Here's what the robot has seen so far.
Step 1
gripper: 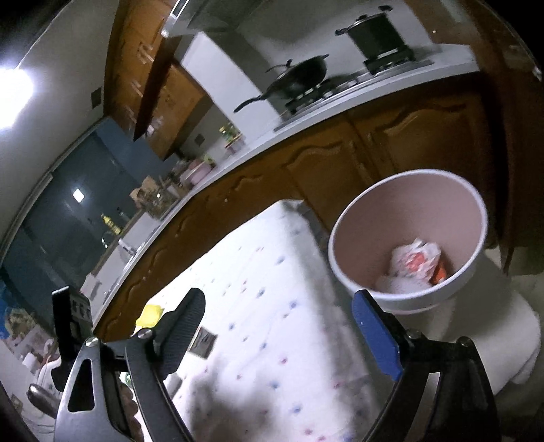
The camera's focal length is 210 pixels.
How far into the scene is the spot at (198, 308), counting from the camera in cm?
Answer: 10.2
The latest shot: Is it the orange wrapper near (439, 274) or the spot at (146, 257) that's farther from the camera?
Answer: spot at (146, 257)
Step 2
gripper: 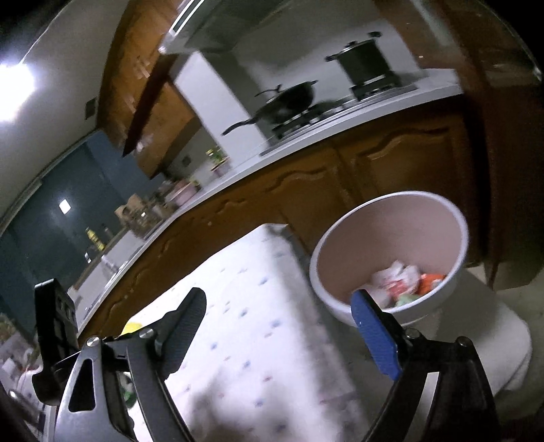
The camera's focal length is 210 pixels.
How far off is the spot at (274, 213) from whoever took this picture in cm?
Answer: 99.5
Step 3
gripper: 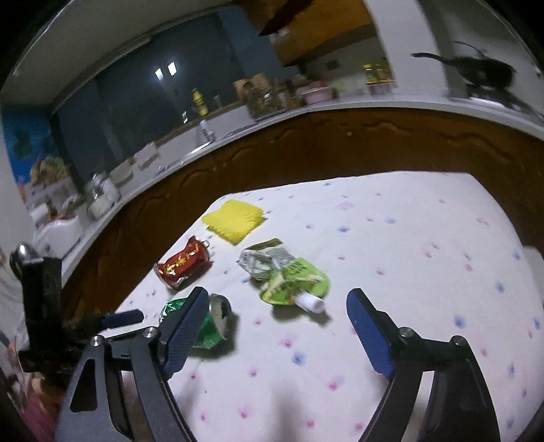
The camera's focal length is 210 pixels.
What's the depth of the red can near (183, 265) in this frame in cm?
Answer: 31.5
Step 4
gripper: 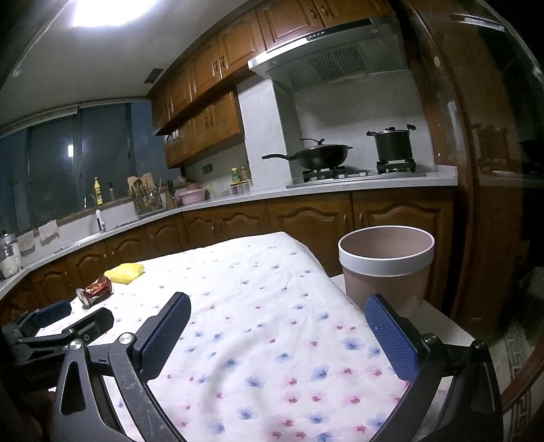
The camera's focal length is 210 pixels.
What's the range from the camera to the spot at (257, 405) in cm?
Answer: 13.2
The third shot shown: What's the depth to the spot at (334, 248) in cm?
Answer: 27.6
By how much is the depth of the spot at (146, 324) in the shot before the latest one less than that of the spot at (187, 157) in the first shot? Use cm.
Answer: 188.2
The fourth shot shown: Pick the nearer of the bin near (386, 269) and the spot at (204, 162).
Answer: bin near (386, 269)
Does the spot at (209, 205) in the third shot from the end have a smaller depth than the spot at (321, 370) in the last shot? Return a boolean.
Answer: False
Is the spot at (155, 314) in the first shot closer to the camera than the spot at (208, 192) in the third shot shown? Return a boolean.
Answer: True
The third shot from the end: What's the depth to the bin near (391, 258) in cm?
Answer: 33.8
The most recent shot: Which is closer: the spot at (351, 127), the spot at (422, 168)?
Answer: spot at (422, 168)
